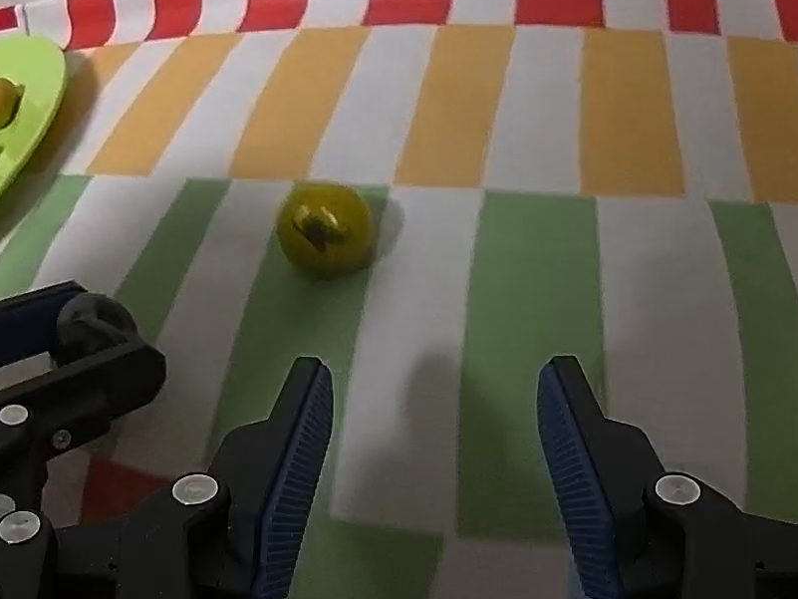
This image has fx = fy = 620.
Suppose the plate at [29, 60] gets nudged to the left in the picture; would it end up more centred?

no

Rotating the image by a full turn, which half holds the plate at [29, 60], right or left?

left

